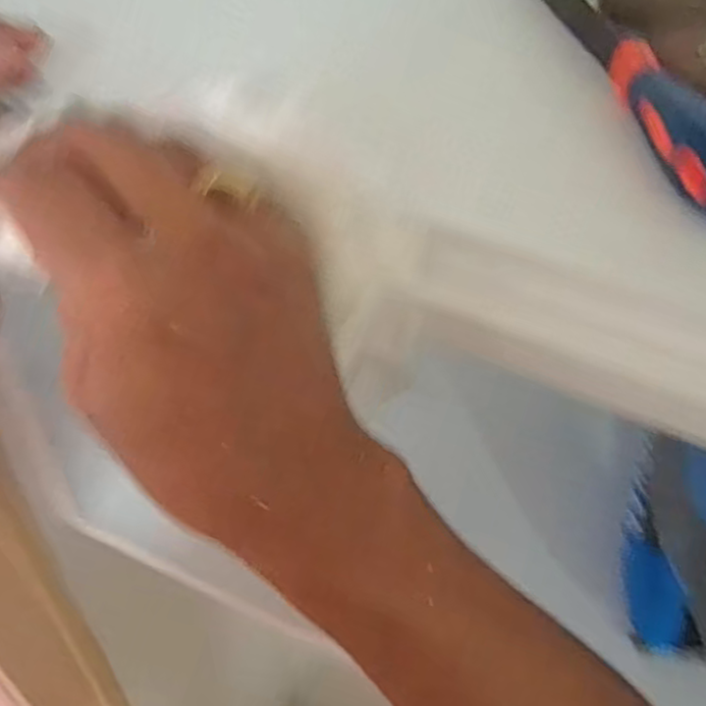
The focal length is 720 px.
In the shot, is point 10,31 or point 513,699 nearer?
point 513,699

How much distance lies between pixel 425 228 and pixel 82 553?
1207mm

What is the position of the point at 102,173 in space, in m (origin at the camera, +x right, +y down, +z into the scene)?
(-0.068, -0.049, 0.202)

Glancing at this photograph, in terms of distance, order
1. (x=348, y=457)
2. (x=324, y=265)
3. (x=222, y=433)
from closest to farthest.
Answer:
(x=222, y=433)
(x=348, y=457)
(x=324, y=265)

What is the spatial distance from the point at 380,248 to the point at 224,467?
0.096 m

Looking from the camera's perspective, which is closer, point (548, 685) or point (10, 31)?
point (548, 685)

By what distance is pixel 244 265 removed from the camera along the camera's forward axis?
7.85 inches

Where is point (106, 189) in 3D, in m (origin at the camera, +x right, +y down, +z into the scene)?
(-0.066, -0.045, 0.200)

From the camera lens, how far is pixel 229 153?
25.1cm

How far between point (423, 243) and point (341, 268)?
0.031 m

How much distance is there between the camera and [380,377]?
0.905 feet

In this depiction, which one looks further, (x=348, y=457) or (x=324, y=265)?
(x=324, y=265)

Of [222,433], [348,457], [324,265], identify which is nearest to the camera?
[222,433]

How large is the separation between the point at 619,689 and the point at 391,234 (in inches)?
7.62

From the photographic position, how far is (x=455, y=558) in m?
0.248

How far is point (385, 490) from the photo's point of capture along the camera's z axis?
0.233 m

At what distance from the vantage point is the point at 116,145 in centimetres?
20.9

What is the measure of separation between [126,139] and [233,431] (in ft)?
0.297

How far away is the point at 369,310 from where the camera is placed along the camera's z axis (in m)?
0.261

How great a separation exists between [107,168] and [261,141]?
0.071 metres

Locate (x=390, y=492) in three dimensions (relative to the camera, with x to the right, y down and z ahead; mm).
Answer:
(12, 44, 235)

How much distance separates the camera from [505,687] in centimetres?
24.3

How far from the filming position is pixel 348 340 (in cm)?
26.7
